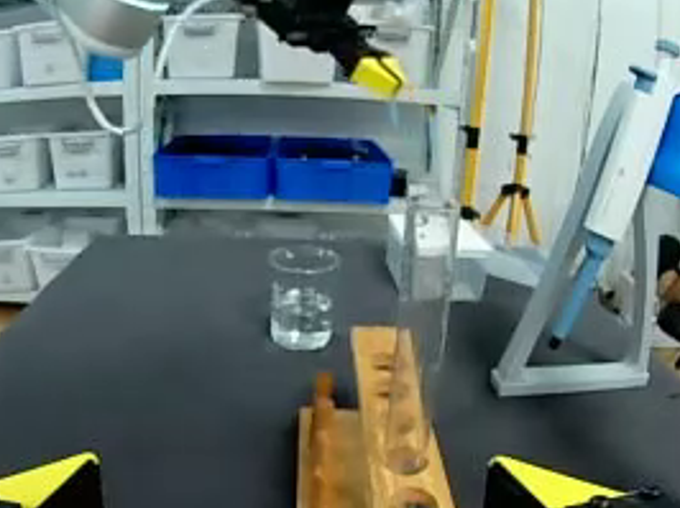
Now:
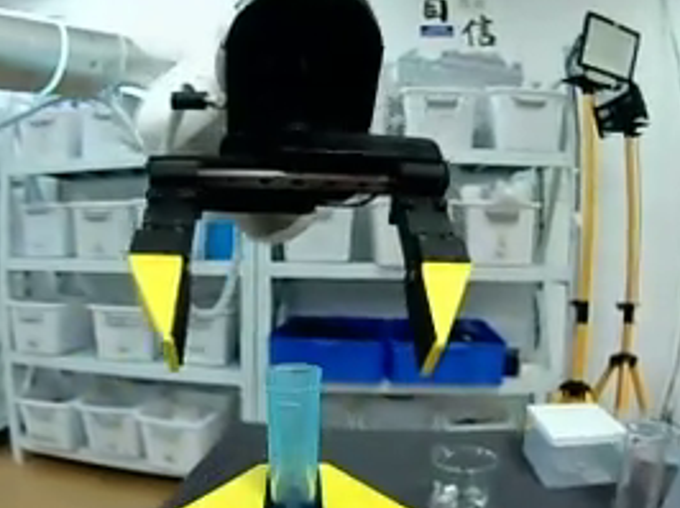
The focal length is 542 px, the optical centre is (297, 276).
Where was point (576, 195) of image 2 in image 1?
[472, 22]
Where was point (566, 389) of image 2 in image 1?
[456, 214]
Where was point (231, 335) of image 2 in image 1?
[115, 156]
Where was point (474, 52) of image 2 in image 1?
out of view
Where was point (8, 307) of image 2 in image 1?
out of view
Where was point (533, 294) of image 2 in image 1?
[425, 118]
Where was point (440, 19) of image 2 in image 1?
out of view
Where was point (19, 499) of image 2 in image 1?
out of view
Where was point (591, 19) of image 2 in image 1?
out of view
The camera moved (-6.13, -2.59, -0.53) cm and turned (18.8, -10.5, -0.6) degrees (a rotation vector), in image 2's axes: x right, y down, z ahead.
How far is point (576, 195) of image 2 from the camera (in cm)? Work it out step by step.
Same point in image 1: (472, 22)
Lens distortion: too large to triangulate
Depth ≈ 170.3 cm
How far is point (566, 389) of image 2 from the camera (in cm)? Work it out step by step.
Same point in image 1: (456, 214)
Lens distortion: too large to triangulate
Depth ≈ 169.7 cm
